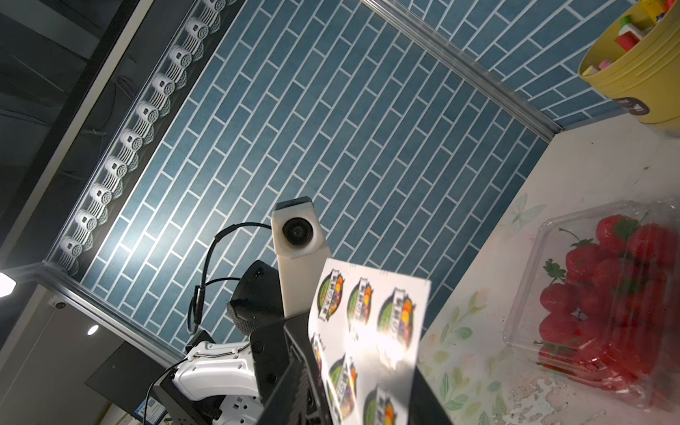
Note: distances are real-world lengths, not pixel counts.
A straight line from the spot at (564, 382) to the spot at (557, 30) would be 535 mm long.
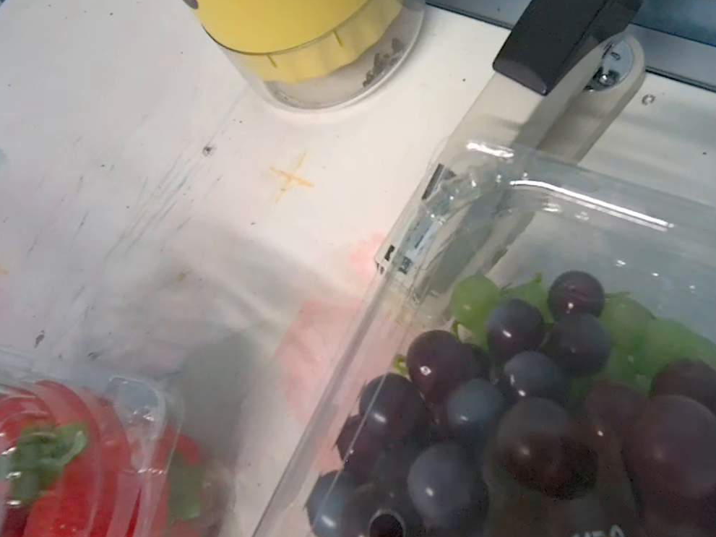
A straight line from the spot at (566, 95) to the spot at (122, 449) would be 203 mm long.
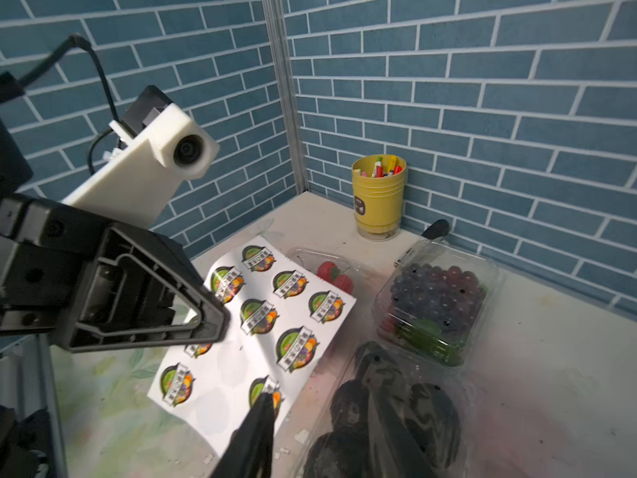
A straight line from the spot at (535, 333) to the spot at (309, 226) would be 510 mm long.
